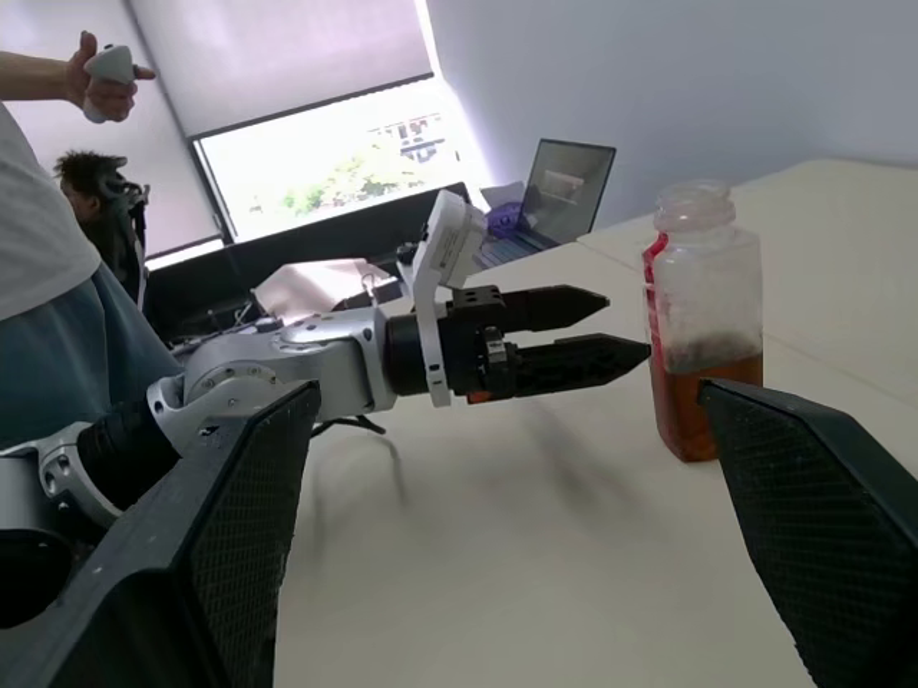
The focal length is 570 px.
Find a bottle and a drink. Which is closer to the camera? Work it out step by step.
Bottle: pixel (703, 264), depth ≈ 27.2 cm
Drink: pixel (683, 429), depth ≈ 31.4 cm
Depths: 27.2 < 31.4
Closer to the camera: bottle
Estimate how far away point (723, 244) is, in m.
0.27
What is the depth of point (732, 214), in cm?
26.9
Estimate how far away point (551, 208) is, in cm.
101.9
